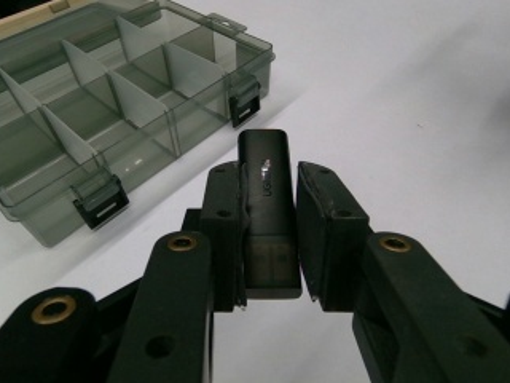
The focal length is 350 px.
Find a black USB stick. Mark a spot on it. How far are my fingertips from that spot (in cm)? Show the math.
Where the fingertips would meet: pixel (276, 197), depth ≈ 11.2 cm
Black USB stick: pixel (270, 241), depth ≈ 9.4 cm
Ahead = object depth − fingertip depth = 9.4 − 11.2 = -1.8 cm
Right of the fingertips ≈ -0.3 cm
Down from the fingertips ≈ 1.2 cm
Straight-line distance = √(ahead² + right² + down²) = √((-1.8)² + (-0.3)² + 1.2²) = 2.2 cm
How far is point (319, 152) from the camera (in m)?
0.236
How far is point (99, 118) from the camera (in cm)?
24.2
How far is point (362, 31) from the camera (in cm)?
34.1
